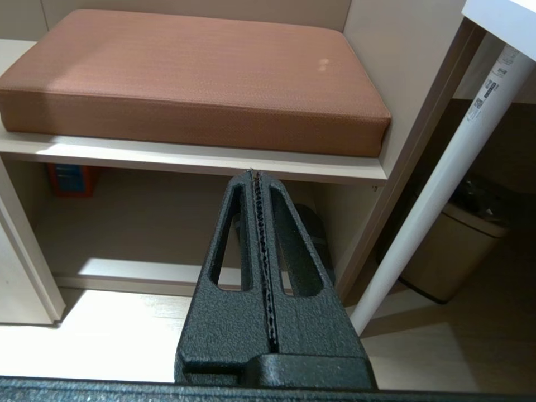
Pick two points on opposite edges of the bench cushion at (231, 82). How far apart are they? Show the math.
Actual size ≈ 65.8 cm
Opposite edges: (10, 67), (377, 93)
Apparent size = √((377 - 10)² + (93 - 67)²) = 368 px
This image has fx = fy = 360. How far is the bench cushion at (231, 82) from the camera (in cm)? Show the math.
Distance from the camera = focal length · actual size / apparent size = 360 · 65.8 / 368 = 64.4 cm
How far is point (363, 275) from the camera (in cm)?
93.8
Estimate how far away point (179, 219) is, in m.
0.979
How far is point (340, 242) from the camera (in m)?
0.818
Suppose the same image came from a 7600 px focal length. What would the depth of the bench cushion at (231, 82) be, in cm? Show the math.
Distance from the camera = focal length · actual size / apparent size = 7600 · 65.8 / 368 = 1358.9 cm
